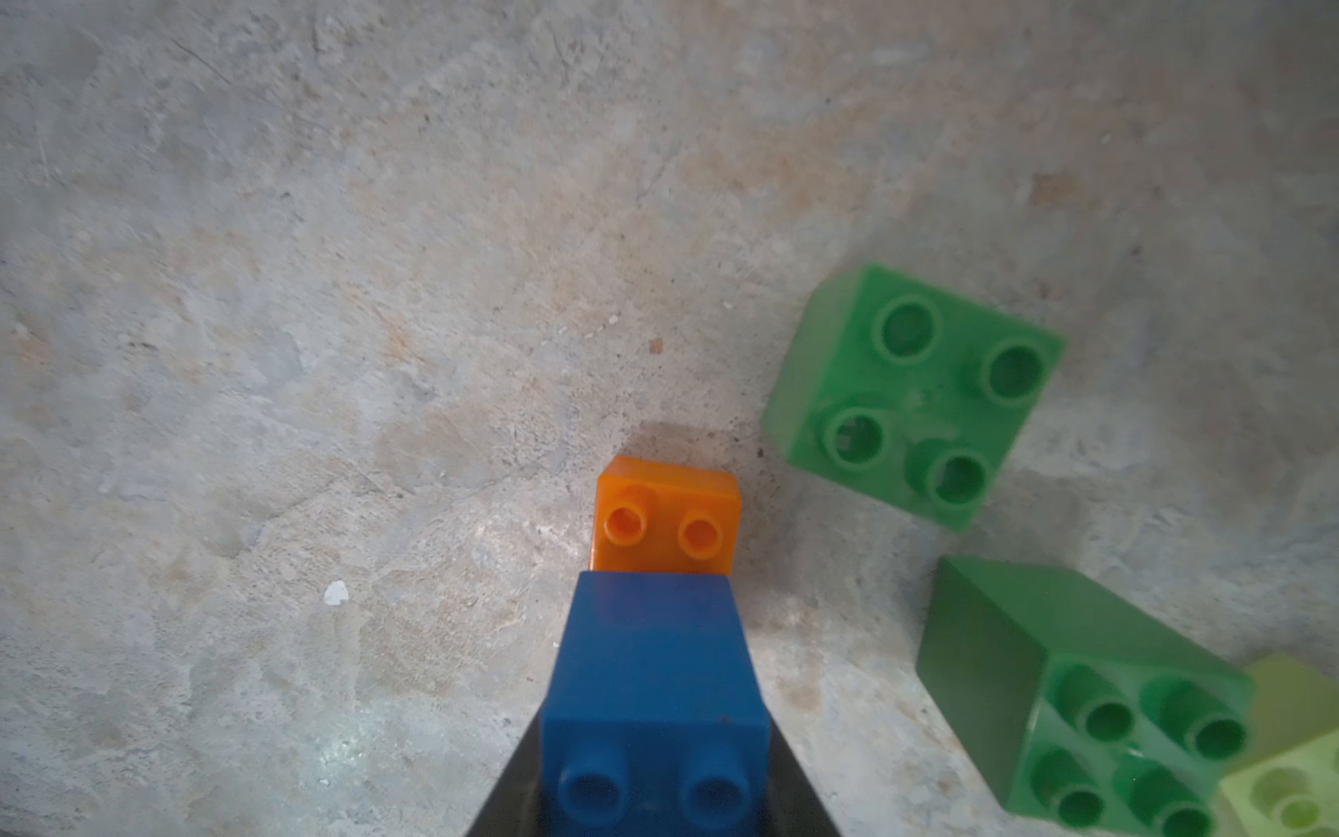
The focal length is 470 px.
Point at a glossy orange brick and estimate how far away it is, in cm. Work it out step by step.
Position in the image: (667, 521)
Edge pixels: (595, 512), (738, 523)
Span in pixels = sqrt((738 - 595)^2 + (523 - 512)^2) = 143 px
True span ≈ 3.1 cm
Depth = focal length * true span / span in pixels = 470 * 3.1 / 143 = 10.2 cm
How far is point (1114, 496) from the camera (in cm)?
10.9
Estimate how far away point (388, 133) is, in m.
0.11
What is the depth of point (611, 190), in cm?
10.9
